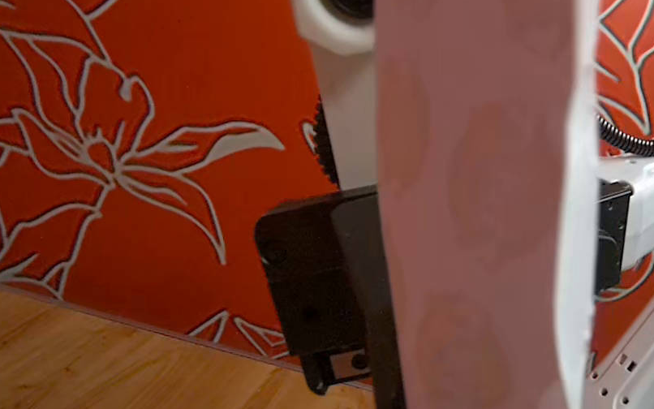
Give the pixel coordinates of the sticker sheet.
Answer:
(484, 169)

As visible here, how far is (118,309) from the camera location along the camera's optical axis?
845 mm

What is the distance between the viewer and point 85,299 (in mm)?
852

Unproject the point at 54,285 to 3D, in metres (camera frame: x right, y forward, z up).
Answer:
(-0.333, 0.856, -0.105)

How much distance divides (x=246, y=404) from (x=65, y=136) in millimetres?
394

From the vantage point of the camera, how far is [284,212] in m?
0.197

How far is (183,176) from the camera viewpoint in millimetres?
786

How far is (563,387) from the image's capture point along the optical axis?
0.240 ft

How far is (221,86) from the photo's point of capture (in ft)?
2.461

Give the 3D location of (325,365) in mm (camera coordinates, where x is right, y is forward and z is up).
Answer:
(1, 203, -55)

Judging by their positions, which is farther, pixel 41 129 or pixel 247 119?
pixel 41 129

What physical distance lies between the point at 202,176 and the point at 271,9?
21.3 centimetres

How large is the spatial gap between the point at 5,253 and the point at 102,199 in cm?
14.7

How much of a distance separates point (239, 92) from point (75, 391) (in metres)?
0.352

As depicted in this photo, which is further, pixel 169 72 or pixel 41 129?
pixel 41 129

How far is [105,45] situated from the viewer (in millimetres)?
773

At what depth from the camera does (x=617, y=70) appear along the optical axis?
0.621 meters
